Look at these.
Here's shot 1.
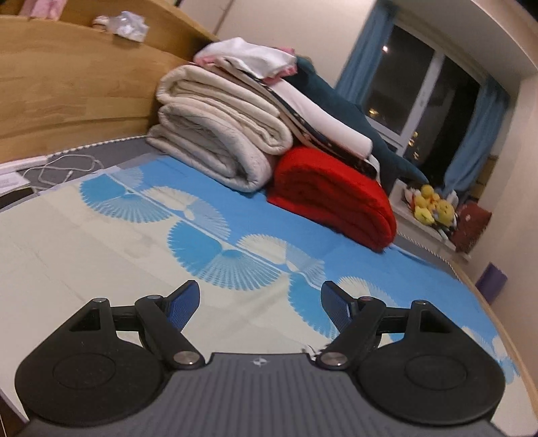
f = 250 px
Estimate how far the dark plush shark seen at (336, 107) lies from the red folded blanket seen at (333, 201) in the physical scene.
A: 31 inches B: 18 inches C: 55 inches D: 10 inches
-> B: 18 inches
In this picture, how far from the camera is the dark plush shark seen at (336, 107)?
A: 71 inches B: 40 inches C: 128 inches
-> B: 40 inches
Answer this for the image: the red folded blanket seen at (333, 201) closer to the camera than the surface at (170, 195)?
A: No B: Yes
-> A: No
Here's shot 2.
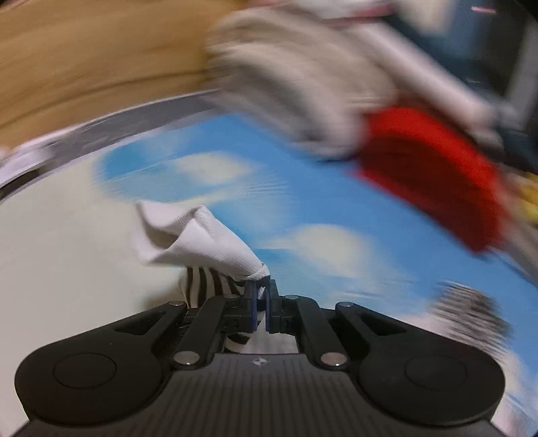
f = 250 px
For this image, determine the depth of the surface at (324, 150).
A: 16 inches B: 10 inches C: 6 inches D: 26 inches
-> D: 26 inches
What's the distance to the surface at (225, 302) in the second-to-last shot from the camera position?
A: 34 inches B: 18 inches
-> B: 18 inches
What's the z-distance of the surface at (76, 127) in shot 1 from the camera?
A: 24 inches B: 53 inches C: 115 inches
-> A: 24 inches
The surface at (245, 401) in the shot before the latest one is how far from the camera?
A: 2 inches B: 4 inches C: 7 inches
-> A: 2 inches
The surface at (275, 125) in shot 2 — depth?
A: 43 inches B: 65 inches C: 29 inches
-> C: 29 inches
